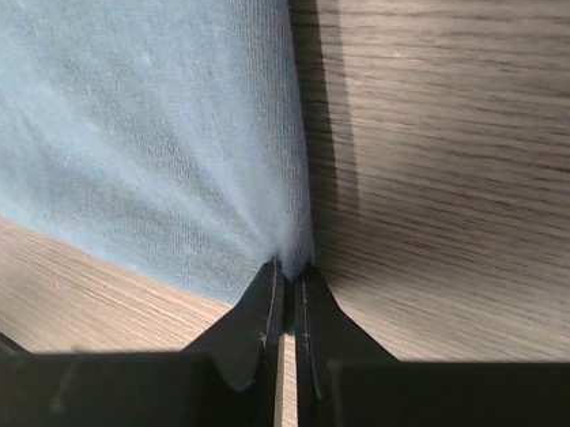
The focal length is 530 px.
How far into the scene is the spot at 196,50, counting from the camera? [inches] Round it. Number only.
5
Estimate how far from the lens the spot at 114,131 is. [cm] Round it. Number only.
16
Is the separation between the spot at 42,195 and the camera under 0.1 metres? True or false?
False
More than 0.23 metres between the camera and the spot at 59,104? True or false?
False
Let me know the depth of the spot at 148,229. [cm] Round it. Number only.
18
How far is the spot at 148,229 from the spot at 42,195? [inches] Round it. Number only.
3
